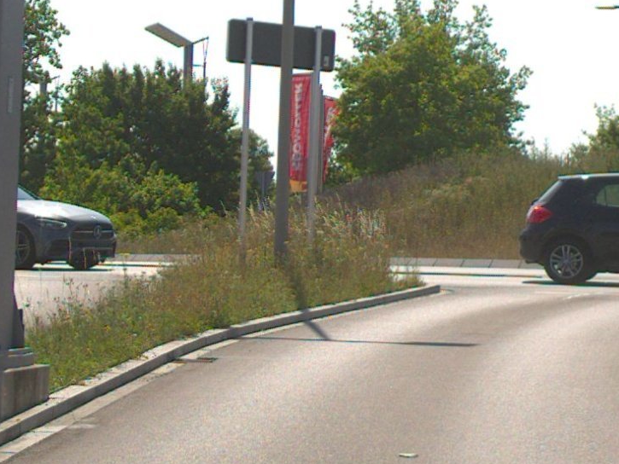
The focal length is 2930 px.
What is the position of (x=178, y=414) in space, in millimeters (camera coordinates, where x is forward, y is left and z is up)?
(17500, 788, -1083)

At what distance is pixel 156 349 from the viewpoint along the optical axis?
21.0 m

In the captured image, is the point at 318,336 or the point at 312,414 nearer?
the point at 312,414

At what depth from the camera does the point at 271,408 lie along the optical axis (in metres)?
17.8

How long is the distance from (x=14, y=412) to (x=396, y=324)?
1111cm

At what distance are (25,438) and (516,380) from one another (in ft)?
18.9

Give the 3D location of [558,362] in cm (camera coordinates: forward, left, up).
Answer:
(2231, -190, -99)

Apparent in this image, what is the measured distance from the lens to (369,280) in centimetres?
3075

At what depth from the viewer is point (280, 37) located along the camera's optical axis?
34.0 meters

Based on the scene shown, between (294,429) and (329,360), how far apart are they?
545 centimetres

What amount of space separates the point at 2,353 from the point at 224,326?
7.58 meters

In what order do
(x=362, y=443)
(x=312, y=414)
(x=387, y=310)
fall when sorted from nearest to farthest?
(x=362, y=443) < (x=312, y=414) < (x=387, y=310)

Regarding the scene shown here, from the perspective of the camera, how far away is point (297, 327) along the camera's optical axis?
26083 mm

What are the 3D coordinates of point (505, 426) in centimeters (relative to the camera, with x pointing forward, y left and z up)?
(1697, -114, -112)

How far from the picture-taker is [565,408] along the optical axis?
18.1 meters

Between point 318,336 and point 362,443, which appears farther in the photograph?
point 318,336

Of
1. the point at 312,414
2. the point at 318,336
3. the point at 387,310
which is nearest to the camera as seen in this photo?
the point at 312,414

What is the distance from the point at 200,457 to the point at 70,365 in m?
4.12

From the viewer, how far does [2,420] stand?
15488 mm

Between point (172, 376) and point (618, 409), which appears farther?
point (172, 376)

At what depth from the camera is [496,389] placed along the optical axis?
767 inches

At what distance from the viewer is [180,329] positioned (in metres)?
22.7

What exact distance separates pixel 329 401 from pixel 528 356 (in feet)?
15.7
